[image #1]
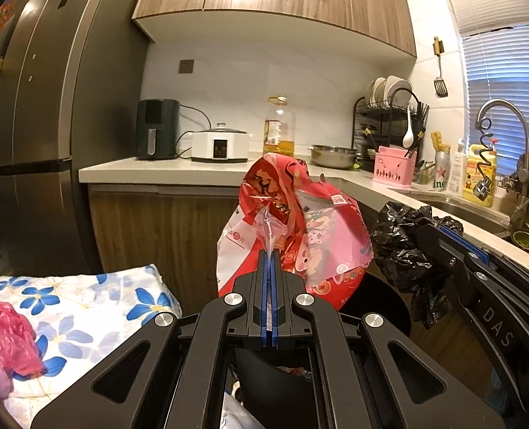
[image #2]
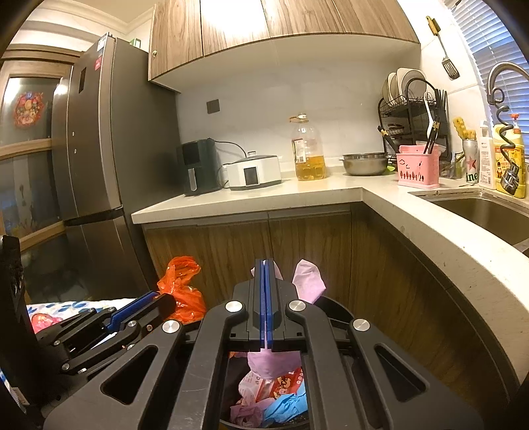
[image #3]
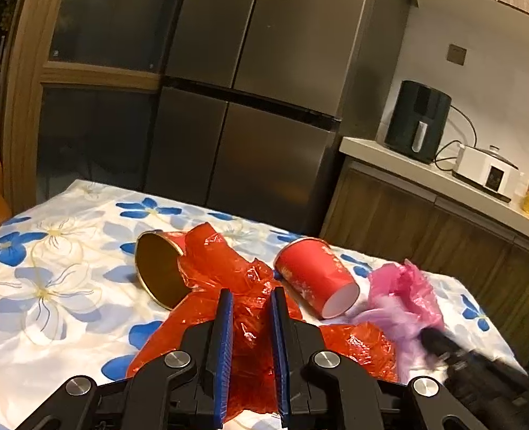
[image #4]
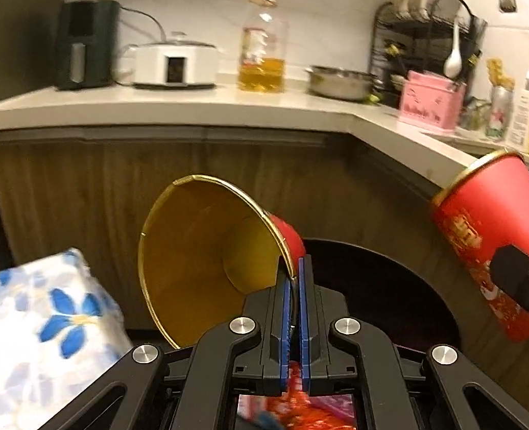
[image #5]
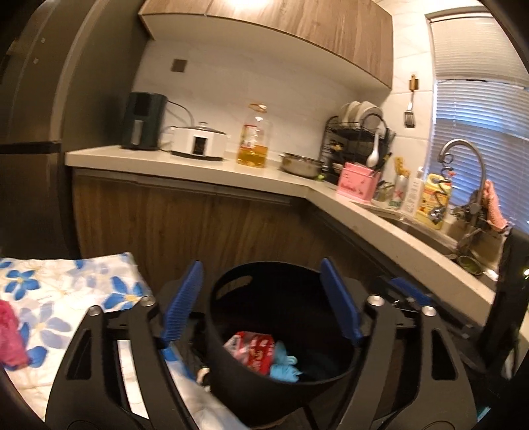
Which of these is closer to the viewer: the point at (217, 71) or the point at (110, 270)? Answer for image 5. point at (110, 270)
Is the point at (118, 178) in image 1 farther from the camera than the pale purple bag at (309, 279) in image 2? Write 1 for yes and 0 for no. 1
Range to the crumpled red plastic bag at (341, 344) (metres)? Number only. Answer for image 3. 0.120
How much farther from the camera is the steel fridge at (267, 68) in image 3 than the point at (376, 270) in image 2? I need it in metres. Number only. 0.341
